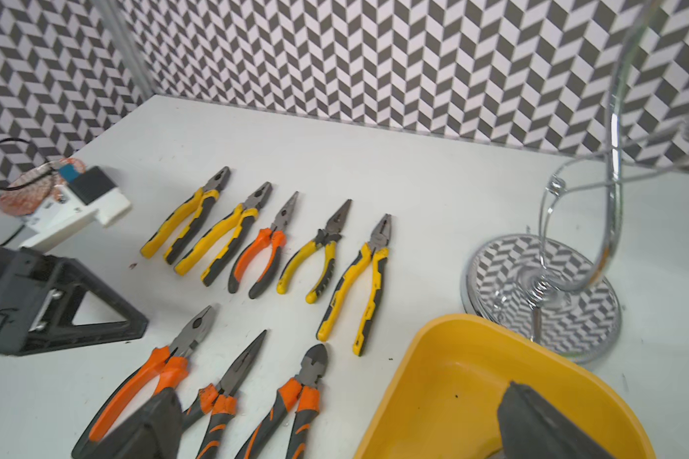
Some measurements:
Operator: Robot, how far forward along the approach axis is the orange pliers at column 168, row 361 from your fingertips? In centimeters, please.
Robot: 17.5 centimeters
Operator: Distance of the yellow-and-black pliers at column 201, row 203 from the gripper fingertips? In centimeters, please.
Robot: 43.3 centimeters
Operator: what sideways move puts the gripper in line with the orange pliers at column 168, row 361? In centimeters, please.
Robot: Left: 15.5 centimeters
